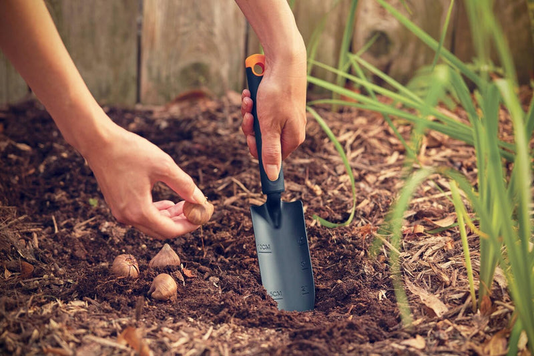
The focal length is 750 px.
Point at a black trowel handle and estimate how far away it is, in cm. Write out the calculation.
Location: (253, 89)
Endpoints: (250, 55), (270, 193)
Size in the image = sqrt((270 - 250)^2 + (193 - 55)^2) = 139 px
True size ≈ 14.7 cm
Depth = focal length * true size / size in the image = 750 * 14.7 / 139 = 79.3 cm
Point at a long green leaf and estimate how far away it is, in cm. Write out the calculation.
Location: (346, 167)
Endpoints: (313, 109), (345, 225)
Size in the image = sqrt((345 - 313)^2 + (225 - 109)^2) = 120 px
True size ≈ 13.5 cm
Depth = focal length * true size / size in the image = 750 * 13.5 / 120 = 84.4 cm
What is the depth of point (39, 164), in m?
1.00
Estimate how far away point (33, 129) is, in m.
1.07
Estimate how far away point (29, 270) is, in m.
0.78
